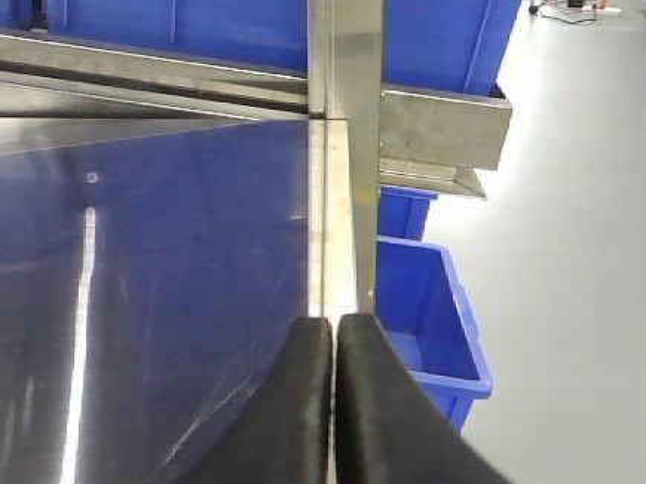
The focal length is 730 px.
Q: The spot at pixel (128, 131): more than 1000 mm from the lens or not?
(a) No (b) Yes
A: (a)
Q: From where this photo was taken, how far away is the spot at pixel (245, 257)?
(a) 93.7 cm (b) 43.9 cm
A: (b)
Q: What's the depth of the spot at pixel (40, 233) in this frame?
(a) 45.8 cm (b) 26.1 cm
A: (a)
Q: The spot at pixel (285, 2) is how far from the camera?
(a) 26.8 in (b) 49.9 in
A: (a)
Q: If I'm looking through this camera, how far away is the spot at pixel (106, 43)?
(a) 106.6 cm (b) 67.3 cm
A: (b)
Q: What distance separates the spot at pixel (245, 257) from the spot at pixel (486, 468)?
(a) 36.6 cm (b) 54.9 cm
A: (a)
